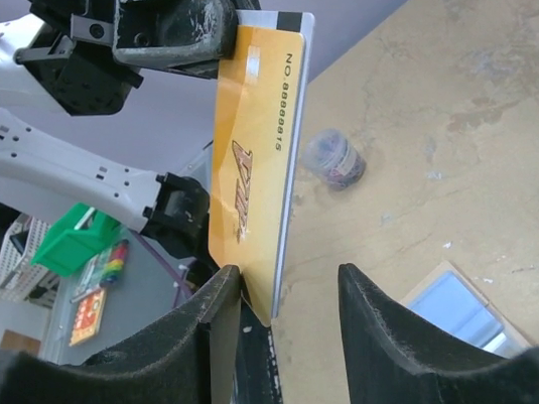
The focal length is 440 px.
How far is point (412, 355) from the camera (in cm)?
7.2
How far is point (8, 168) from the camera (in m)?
0.458
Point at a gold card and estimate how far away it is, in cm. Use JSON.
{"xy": [262, 72], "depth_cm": 12.8}
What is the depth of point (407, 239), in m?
0.452
